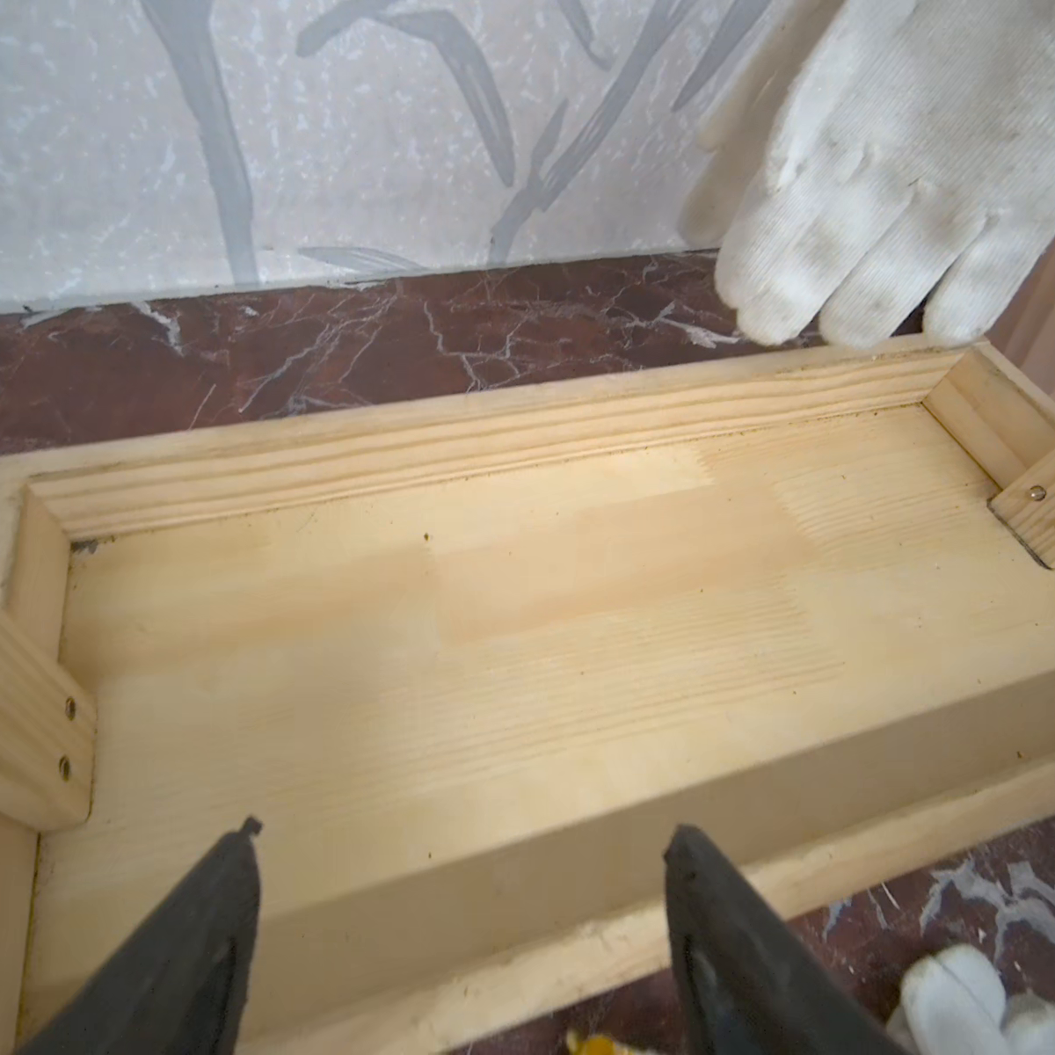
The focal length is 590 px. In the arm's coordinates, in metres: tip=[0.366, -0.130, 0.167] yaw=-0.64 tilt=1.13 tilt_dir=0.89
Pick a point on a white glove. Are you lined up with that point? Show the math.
White glove: pixel (952, 112)
Spot straight below the gripper: (419, 946)
Offset right in the picture ≈ 0.155 m
Offset up in the picture ≈ 0.197 m
Picture right, in the arm's axes = (cos(yaw), sin(yaw)) = (cos(-0.64), sin(-0.64)) = (0.802, -0.597)
Picture up, in the arm's axes = (-sin(yaw), cos(yaw)) = (0.597, 0.802)
Move = offset right × picture right + offset up × picture up = 0.155 × (0.802, -0.597) + 0.197 × (0.597, 0.802) = (0.242, 0.065) m
Target = tip + move = (0.366, -0.130) + (0.242, 0.065) = (0.608, -0.065) m
Length of the move = √(0.242² + 0.065²) = 0.251 m
Lined up (within 0.02 m)? 0.251 ≥ 0.02, so no
